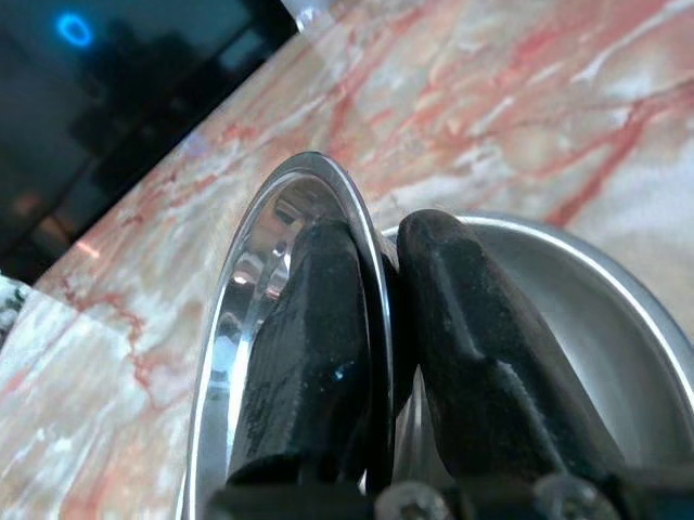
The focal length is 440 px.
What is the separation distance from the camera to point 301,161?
141 mm

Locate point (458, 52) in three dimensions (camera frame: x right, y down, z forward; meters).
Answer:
(0.099, -0.178, 0.374)

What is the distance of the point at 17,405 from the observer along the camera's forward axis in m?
0.489

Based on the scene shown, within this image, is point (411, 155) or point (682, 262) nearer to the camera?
point (682, 262)

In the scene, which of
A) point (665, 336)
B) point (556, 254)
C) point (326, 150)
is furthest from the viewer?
point (326, 150)

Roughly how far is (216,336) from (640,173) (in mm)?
209

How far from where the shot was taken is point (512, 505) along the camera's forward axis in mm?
51

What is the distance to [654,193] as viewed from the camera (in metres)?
0.184

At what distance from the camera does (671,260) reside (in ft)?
0.532

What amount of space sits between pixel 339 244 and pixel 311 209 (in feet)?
0.255

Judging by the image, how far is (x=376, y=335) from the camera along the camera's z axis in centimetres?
7.3

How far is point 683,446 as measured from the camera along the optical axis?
0.109 meters

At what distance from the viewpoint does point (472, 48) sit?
0.363 m

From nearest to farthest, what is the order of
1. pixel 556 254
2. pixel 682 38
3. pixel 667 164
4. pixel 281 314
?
pixel 281 314, pixel 556 254, pixel 667 164, pixel 682 38

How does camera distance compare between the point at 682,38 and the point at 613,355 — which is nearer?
the point at 613,355

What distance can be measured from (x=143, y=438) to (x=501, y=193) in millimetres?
284

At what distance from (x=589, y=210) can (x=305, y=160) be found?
0.139 metres

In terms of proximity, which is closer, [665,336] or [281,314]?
[281,314]

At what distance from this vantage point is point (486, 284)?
0.219 ft

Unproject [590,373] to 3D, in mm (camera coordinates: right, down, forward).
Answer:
(80, 38, 140)

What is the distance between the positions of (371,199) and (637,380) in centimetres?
21.0

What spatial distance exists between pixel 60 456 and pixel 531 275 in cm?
38.9

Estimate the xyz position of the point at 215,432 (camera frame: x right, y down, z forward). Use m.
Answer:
(-0.057, 0.078, 0.191)
